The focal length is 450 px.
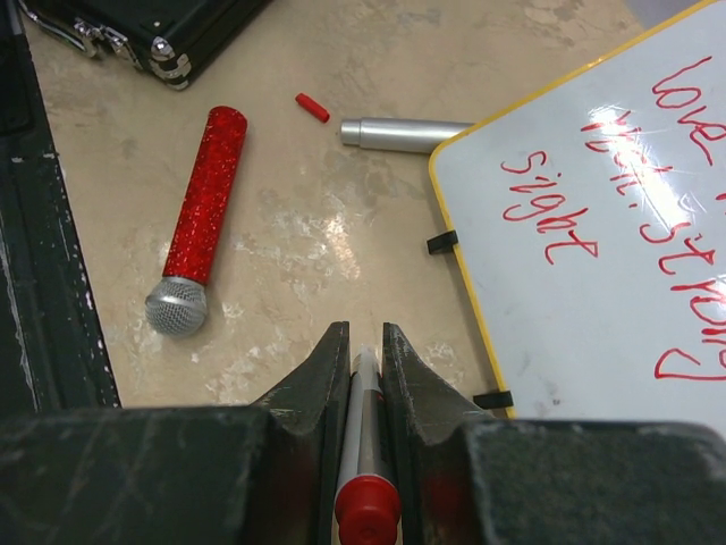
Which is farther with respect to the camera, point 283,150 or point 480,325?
point 283,150

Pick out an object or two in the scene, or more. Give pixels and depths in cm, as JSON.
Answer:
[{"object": "marker", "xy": [368, 506], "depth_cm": 7.3}]

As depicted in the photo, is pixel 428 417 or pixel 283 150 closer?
pixel 428 417

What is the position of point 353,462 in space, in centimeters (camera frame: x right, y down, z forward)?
(-0.3, 3.4, 8.3)

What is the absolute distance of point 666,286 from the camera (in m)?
0.33

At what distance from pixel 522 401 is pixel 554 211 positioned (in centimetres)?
16.2

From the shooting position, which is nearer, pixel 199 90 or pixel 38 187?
pixel 38 187

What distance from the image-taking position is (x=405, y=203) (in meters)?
0.46

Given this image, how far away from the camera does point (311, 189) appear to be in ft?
1.51

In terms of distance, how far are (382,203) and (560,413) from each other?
255 mm

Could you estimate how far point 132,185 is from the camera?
45.1cm

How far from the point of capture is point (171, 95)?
48.6 centimetres

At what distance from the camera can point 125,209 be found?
443 mm

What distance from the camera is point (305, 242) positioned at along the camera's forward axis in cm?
44.2

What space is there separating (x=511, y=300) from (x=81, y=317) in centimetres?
38.8

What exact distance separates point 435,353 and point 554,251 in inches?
5.45

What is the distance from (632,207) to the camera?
0.35 metres

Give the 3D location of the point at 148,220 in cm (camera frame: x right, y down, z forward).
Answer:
(-22.2, -5.8, 44.0)
